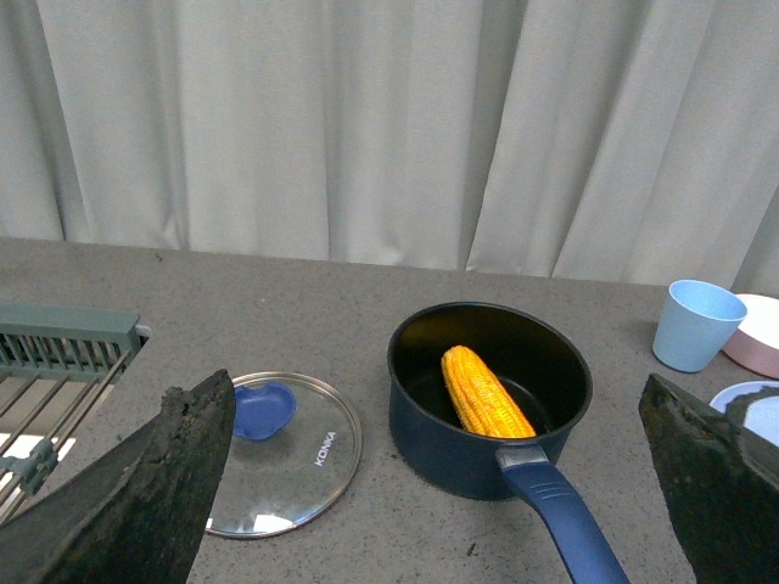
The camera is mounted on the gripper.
What horizontal direction, left or right, takes the corn near (488, 413) to the grey rack near (77, 347) in this picture? Return JSON. -> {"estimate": "left"}
Compared to the grey rack near (77, 347), does the blue cup near (701, 315) lie to the left or the right in this wrist-camera image? Return JSON. -> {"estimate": "right"}
In the wrist camera image, which vertical direction is the corn near (488, 413) from the blue cup near (701, 315)? Reply with down or up. Return JSON. -> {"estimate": "down"}
